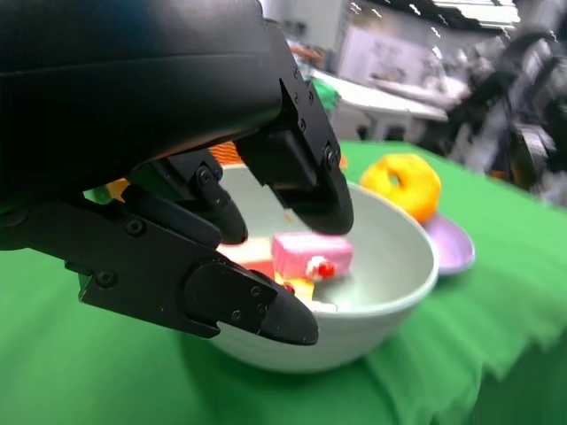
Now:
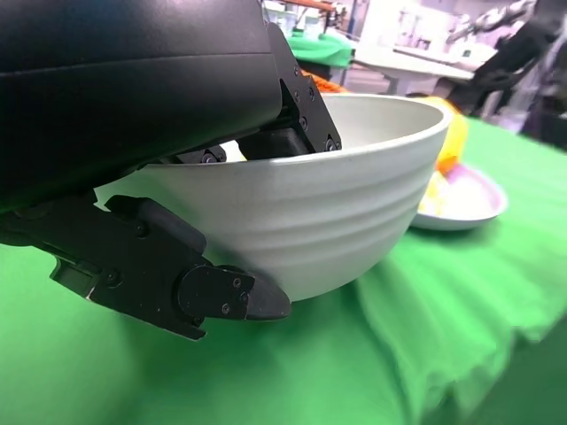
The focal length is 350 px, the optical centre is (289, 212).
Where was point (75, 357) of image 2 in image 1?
[143, 405]
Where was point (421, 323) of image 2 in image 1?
[410, 364]
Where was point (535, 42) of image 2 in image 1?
[499, 83]
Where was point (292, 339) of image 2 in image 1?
[309, 382]
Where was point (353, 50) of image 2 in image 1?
[335, 92]
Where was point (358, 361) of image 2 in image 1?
[362, 399]
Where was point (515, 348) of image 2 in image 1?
[484, 382]
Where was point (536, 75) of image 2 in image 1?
[502, 109]
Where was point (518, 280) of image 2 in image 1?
[487, 321]
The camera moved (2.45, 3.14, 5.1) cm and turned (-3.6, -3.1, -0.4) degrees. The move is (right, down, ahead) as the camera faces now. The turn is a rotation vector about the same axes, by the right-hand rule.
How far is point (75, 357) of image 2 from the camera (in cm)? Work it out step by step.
Match in image 1: (143, 405)
Lens distortion: small
Without the rotation = (143, 405) rotated by (3.6, 3.1, 0.4) degrees = (168, 373)
Shift in x = 168 - 75 = 93 px
Pixels from centre = 168 - 289 = -121 px
Depth = (focal length × move right - pixels from centre × move ahead) / shift = (350 × 2.45 - (-121) × 5.1) / 93 = (857.5 - (-617.1)) / 93 = 1474.6 / 93 = 15.9 cm
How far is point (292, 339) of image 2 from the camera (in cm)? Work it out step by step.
Match in image 1: (309, 382)
Lens distortion: small
Without the rotation = (309, 382) rotated by (3.6, 3.1, 0.4) degrees = (326, 356)
Shift in x = 326 - 292 = 34 px
Pixels from centre = 326 - 289 = 37 px
Depth = (focal length × move right - pixels from centre × move ahead) / shift = (350 × 2.45 - 37 × 5.1) / 34 = (857.5 - 188.7) / 34 = 668.8 / 34 = 19.7 cm
